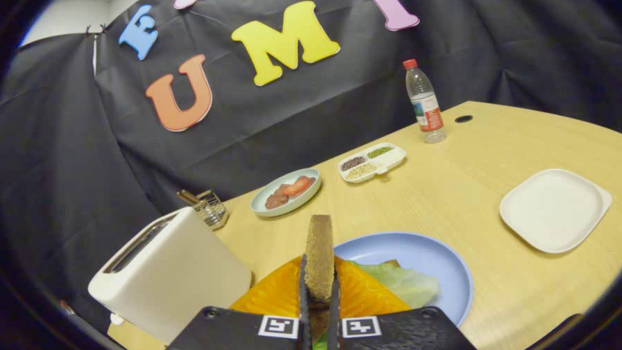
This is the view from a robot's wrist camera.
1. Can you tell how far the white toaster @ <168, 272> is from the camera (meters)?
Around 0.165 m
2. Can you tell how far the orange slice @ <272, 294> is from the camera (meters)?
Around 0.097 m
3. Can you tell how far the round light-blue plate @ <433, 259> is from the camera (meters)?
Around 0.212 m
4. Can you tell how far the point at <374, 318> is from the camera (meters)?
Around 0.067 m
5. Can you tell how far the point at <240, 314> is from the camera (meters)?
Around 0.070 m
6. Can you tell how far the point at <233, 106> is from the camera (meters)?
Around 0.808 m
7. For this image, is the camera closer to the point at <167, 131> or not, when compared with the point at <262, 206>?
No
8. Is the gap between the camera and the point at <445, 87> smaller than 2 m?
Yes
